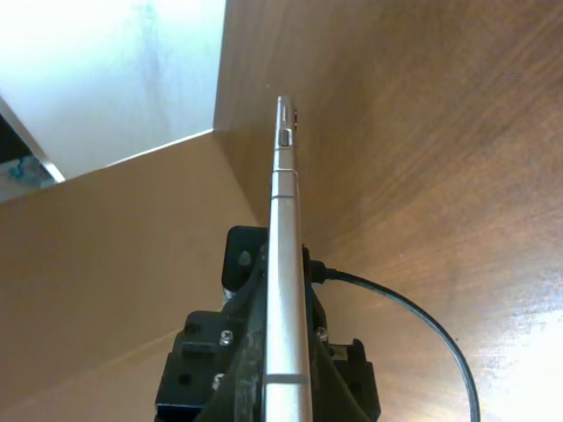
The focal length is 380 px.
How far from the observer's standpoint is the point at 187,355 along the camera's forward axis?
186 millimetres

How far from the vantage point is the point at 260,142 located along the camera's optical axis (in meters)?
0.71

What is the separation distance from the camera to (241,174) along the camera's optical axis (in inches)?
35.53

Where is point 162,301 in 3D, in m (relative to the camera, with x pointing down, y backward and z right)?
(0.201, -0.847, -0.262)

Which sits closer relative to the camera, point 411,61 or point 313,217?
point 411,61

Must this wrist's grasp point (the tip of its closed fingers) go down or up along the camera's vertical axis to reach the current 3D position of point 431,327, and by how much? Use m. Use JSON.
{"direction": "down", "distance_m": 0.097}

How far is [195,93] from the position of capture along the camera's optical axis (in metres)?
0.82

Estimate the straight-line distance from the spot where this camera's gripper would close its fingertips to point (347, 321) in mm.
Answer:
588

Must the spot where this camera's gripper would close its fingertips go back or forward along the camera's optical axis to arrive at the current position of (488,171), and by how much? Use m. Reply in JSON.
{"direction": "forward", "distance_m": 0.193}

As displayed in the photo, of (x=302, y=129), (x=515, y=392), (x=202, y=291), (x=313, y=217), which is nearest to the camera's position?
(x=515, y=392)

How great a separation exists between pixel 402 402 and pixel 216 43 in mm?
682

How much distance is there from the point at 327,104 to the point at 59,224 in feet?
2.34

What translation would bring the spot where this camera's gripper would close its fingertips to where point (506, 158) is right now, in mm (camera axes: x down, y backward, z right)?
(-72, -176, 161)

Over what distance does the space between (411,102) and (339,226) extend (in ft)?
0.81

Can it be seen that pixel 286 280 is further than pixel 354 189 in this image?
No

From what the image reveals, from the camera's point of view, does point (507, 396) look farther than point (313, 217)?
No

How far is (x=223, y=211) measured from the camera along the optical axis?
0.93 metres

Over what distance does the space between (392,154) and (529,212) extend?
0.477 feet

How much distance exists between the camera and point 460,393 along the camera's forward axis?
0.43 metres

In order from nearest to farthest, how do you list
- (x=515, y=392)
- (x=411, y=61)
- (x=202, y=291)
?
(x=411, y=61) < (x=515, y=392) < (x=202, y=291)

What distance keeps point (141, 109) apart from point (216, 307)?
456 mm

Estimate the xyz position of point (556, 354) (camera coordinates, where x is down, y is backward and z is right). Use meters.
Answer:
(0.113, -0.292, 0.217)

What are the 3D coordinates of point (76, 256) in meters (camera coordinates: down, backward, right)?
(0.100, -0.855, -0.455)

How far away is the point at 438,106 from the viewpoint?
308mm

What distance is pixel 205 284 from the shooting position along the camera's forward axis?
0.87 m

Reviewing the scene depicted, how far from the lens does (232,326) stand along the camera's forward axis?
0.539 ft

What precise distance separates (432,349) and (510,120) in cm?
29.7
